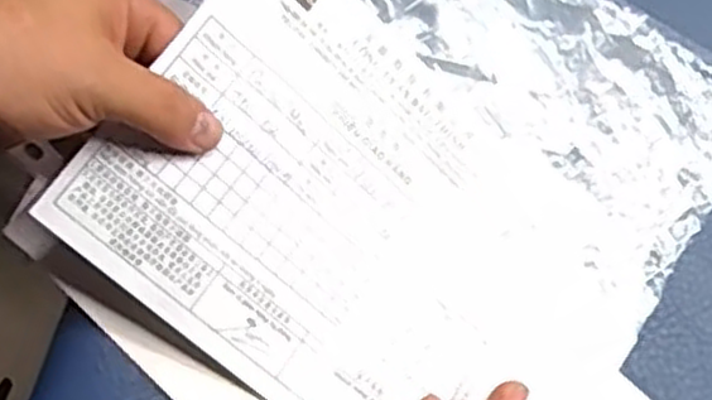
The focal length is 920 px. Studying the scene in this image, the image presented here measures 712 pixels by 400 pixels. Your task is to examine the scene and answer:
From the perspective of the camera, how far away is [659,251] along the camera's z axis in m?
0.428

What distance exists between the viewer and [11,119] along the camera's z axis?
0.312m

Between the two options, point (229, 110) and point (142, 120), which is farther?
point (229, 110)

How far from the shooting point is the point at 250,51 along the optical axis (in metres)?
0.371

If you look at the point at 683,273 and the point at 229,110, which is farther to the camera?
the point at 683,273

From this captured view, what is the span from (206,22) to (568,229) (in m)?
0.186

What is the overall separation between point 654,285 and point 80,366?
9.88 inches

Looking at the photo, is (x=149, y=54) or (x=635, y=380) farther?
(x=635, y=380)

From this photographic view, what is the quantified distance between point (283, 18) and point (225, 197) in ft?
0.255

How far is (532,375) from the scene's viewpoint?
40.6 cm

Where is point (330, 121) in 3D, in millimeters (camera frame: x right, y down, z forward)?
(-11, -33, 389)

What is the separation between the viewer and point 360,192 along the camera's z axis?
1.296 ft

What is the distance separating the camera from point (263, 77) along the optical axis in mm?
374

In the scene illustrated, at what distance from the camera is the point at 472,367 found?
0.402 meters

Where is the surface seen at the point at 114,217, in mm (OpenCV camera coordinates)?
(-95, 7, 354)

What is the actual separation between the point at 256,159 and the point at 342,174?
0.129 ft

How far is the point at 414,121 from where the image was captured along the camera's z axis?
40.8 cm

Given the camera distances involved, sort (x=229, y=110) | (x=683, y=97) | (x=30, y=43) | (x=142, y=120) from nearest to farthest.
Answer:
1. (x=30, y=43)
2. (x=142, y=120)
3. (x=229, y=110)
4. (x=683, y=97)

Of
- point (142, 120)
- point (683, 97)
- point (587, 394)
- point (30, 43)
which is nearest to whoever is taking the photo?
point (30, 43)

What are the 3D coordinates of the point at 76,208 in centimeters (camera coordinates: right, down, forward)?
(-10.9, 0.4, 34.9)

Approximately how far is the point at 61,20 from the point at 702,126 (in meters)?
0.296

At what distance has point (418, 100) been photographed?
1.342 ft

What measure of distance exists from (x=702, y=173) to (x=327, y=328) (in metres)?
0.188
